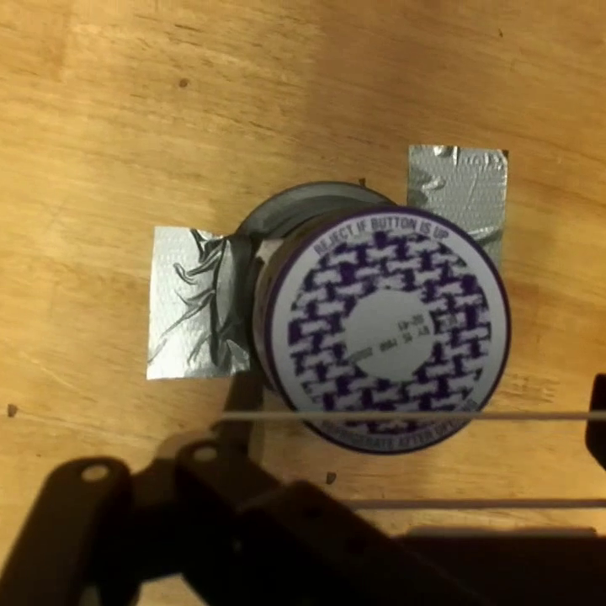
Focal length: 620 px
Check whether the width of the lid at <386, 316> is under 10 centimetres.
yep
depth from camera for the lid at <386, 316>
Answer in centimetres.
15.2
